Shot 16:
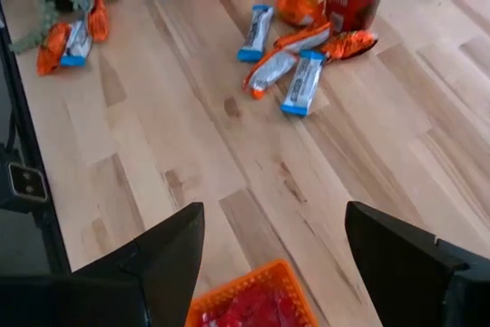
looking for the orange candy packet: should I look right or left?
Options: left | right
right
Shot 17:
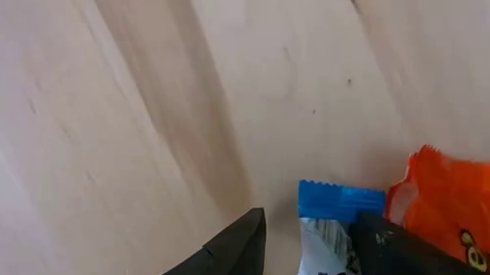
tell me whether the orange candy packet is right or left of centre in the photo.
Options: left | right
right
